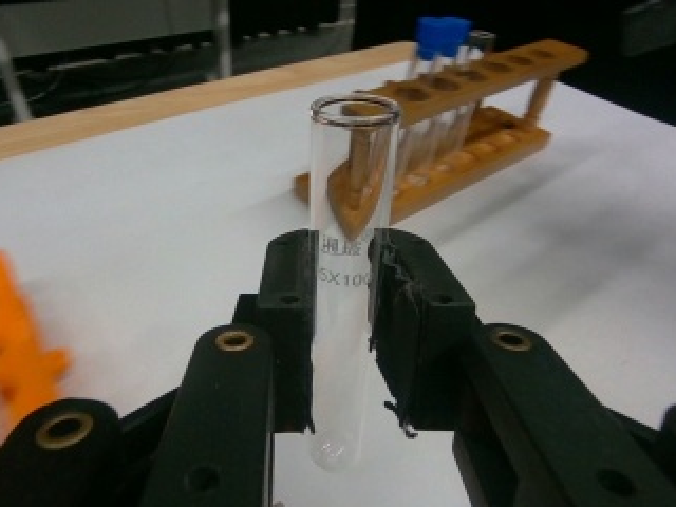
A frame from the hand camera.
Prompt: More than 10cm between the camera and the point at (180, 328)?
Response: yes

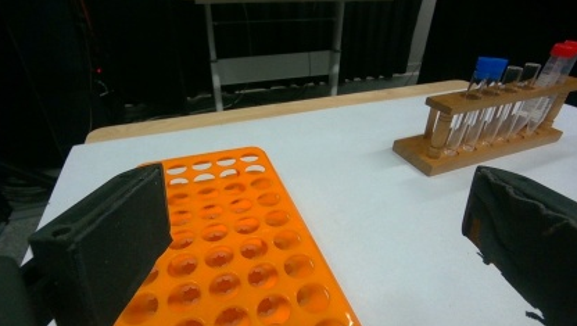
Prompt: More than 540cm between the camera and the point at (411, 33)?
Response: no

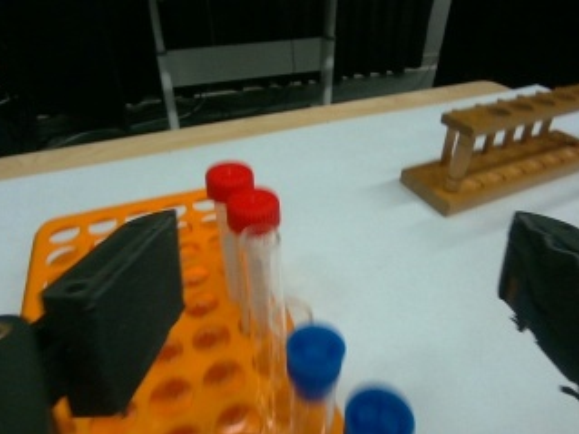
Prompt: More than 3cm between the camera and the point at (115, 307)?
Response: yes

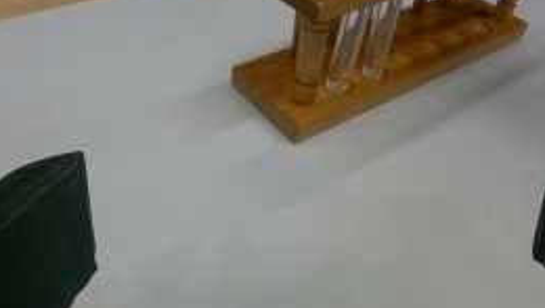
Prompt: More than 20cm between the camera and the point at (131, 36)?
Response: yes

